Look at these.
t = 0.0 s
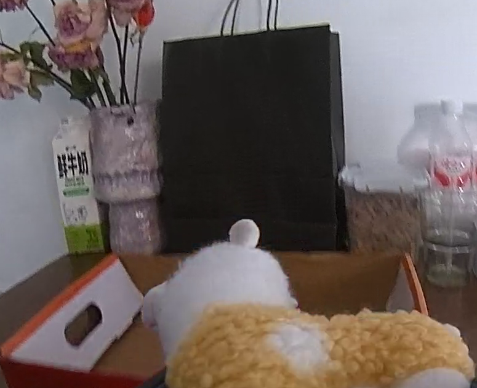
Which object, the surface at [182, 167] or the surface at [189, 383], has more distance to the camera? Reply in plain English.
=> Between the surface at [182, 167] and the surface at [189, 383], the greater distance from the camera belongs to the surface at [182, 167].
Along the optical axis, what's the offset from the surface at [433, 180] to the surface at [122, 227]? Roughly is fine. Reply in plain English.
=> Relative to the camera, the surface at [122, 227] is deeper than the surface at [433, 180] by 14 cm.
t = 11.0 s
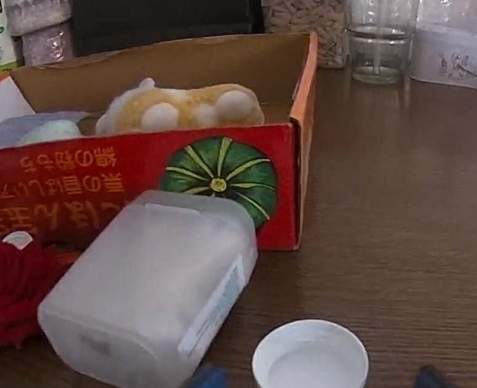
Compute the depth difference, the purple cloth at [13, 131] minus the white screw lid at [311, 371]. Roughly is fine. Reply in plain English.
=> The purple cloth at [13, 131] is farther from the camera than the white screw lid at [311, 371] by 22 cm.
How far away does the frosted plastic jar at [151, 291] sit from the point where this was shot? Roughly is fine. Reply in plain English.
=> Measured from the camera, the frosted plastic jar at [151, 291] is 16 cm away.
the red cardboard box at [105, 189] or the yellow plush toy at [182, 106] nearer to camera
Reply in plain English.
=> Checking the red cardboard box at [105, 189] against the yellow plush toy at [182, 106], the one with less depth is the red cardboard box.
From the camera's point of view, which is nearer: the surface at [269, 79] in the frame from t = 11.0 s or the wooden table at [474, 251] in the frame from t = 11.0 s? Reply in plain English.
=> Of the surface at [269, 79] in the frame from t = 11.0 s and the wooden table at [474, 251] in the frame from t = 11.0 s, the shallower in depth is the wooden table at [474, 251] in the frame from t = 11.0 s.
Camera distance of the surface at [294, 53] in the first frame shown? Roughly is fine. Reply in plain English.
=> The range from the camera to the surface at [294, 53] in the first frame shown is 58 cm.
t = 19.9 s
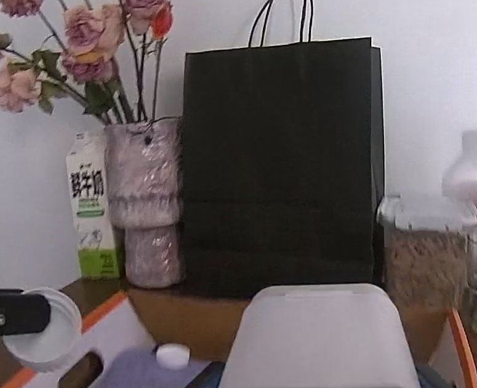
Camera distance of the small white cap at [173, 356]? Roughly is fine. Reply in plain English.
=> In camera coordinates, the small white cap at [173, 356] has a depth of 39 cm.
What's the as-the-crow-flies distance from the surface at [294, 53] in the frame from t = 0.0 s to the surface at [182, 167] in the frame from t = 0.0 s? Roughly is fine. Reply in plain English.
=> The actual distance between the surface at [294, 53] in the frame from t = 0.0 s and the surface at [182, 167] in the frame from t = 0.0 s is close to 23 cm.
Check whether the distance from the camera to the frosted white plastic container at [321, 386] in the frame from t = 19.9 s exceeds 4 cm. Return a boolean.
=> True
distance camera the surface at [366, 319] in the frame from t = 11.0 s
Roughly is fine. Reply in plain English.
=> The camera's distance to the surface at [366, 319] in the frame from t = 11.0 s comes out to 19 cm.
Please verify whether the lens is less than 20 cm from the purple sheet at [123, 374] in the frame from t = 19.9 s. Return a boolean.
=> False
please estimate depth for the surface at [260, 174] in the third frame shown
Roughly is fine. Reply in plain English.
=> The surface at [260, 174] in the third frame shown has a depth from the camera of 57 cm.
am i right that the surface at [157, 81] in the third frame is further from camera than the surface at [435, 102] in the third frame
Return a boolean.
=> True
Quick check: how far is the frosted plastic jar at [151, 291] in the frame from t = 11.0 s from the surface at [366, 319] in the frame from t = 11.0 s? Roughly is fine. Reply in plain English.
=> The straight-line distance between the frosted plastic jar at [151, 291] in the frame from t = 11.0 s and the surface at [366, 319] in the frame from t = 11.0 s is 9 cm.
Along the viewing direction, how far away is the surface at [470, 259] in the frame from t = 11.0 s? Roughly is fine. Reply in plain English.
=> Looking through the camera, the surface at [470, 259] in the frame from t = 11.0 s is about 22 cm away.
